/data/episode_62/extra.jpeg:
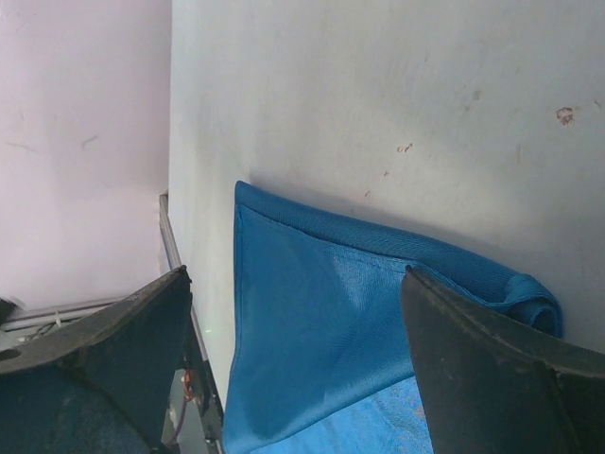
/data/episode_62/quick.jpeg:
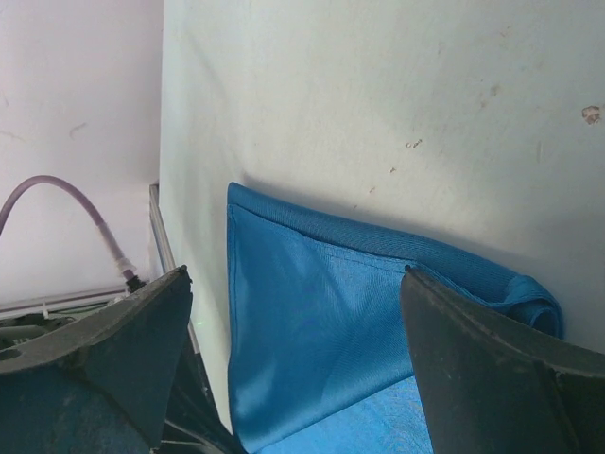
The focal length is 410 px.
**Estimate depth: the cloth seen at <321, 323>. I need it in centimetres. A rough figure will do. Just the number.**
22

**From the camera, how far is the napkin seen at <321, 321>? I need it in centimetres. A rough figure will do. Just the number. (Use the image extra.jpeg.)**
22

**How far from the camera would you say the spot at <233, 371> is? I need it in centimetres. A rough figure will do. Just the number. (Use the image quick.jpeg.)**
34

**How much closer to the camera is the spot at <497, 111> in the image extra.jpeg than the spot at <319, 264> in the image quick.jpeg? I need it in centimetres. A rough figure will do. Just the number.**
10

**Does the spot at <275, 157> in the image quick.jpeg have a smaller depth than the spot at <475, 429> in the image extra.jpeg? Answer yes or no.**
No.

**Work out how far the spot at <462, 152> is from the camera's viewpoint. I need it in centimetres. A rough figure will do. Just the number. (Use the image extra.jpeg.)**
13

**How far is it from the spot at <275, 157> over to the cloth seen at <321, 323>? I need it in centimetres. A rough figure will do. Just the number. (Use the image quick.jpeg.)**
10

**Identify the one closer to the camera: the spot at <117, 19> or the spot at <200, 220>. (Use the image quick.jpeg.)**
spot at <200, 220>

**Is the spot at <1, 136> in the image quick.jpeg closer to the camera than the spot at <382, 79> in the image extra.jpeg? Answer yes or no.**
No.

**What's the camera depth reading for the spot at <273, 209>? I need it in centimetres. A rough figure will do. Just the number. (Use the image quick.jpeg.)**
25

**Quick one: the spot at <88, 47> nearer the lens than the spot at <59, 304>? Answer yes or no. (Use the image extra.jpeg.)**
Yes.

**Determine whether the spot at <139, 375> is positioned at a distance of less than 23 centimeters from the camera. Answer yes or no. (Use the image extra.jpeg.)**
Yes.

